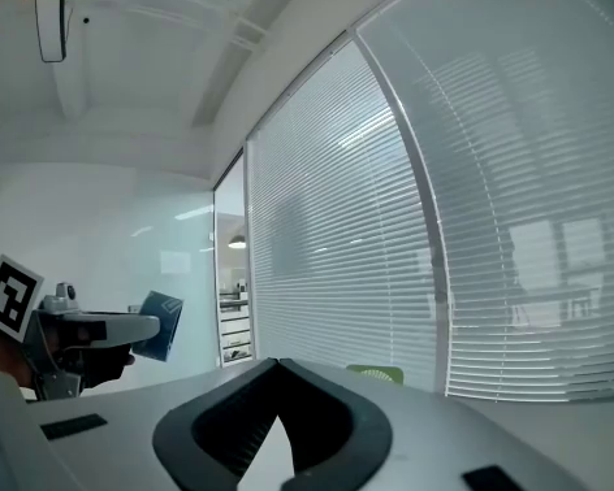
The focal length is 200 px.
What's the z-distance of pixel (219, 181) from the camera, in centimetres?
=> 143.2
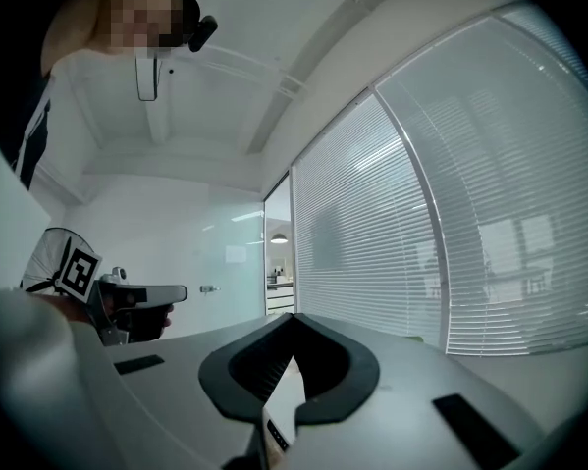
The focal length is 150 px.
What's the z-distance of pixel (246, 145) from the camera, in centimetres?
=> 176.8
